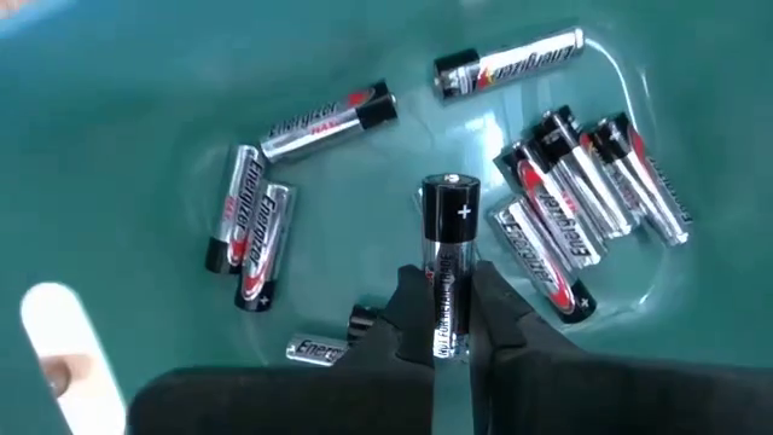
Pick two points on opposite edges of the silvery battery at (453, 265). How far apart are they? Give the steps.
True size ~ 1.3 cm
Endpoints: (423, 265), (474, 265)
Size in pixels = 474 - 423 = 51 px
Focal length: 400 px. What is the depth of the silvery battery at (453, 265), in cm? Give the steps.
Depth = focal length * true size / size in pixels = 400 * 1.3 / 51 = 10.2 cm
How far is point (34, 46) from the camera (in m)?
0.082
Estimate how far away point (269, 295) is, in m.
0.149
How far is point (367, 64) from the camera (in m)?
0.142
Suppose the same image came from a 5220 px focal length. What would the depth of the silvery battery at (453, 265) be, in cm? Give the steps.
Depth = focal length * true size / size in pixels = 5220 * 1.3 / 51 = 133.1 cm
